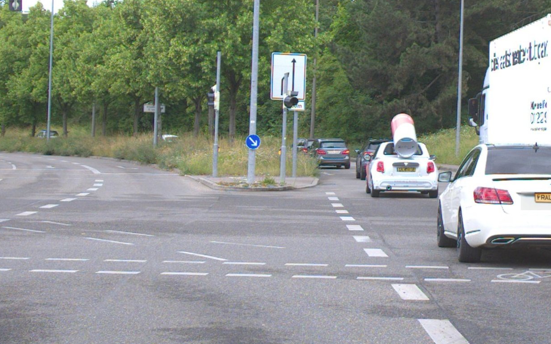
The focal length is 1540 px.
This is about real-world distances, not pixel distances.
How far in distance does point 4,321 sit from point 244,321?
6.15 ft

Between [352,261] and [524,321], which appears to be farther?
[352,261]

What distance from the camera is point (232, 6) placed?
62943 millimetres

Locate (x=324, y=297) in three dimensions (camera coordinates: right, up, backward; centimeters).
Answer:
(45, -116, -1423)

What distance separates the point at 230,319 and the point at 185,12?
4955 centimetres

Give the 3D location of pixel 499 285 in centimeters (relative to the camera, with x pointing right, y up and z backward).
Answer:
(226, -114, -1552)

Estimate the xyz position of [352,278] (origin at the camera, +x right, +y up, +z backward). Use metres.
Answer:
(0.81, -1.13, -16.35)

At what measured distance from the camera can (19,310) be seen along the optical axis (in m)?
12.9

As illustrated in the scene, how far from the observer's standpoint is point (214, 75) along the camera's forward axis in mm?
61526

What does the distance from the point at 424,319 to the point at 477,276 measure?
425 cm

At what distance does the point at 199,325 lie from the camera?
39.2 ft

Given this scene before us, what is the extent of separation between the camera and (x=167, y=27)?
229ft

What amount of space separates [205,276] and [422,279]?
2.27 m

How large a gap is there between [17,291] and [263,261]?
15.1ft

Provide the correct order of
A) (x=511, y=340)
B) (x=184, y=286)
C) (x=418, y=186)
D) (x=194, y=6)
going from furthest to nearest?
(x=194, y=6) > (x=418, y=186) > (x=184, y=286) > (x=511, y=340)

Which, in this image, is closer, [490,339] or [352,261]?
[490,339]

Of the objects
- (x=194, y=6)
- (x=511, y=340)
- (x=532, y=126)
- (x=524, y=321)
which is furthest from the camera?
(x=194, y=6)

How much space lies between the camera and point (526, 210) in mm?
16967

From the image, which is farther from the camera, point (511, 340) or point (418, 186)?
point (418, 186)

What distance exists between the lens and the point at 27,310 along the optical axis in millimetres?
12598

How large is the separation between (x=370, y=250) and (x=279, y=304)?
715 cm

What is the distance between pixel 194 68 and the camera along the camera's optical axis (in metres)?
61.8

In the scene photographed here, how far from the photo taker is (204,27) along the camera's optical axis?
62.0 meters
